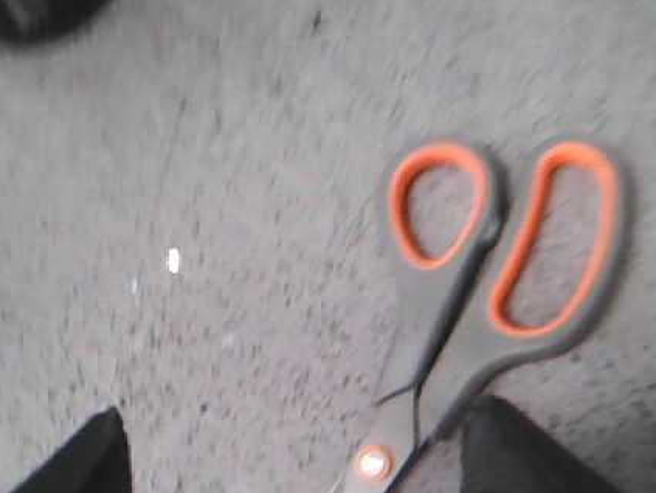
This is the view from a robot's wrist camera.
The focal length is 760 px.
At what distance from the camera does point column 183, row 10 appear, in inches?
12.9 in

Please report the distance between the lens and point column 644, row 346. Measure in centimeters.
22.3 cm

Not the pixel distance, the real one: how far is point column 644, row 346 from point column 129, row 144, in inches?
8.1 in

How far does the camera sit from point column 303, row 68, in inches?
11.6 in

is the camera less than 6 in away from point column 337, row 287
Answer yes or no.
No

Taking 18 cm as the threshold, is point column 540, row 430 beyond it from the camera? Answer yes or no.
No

